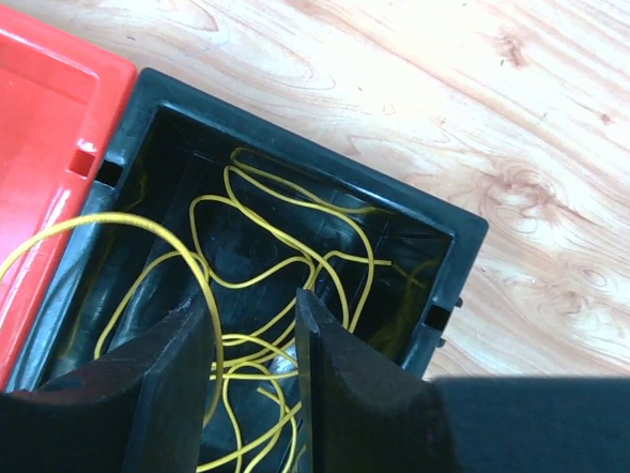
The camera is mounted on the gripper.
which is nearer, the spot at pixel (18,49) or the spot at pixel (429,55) the spot at pixel (18,49)
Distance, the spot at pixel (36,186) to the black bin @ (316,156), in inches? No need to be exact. approximately 6 in
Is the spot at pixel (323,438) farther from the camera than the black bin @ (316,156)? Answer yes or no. no
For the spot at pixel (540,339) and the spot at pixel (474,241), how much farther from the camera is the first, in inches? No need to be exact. approximately 3 in
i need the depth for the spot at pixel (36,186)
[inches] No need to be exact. approximately 8 in
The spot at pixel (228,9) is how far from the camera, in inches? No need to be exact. approximately 9 in
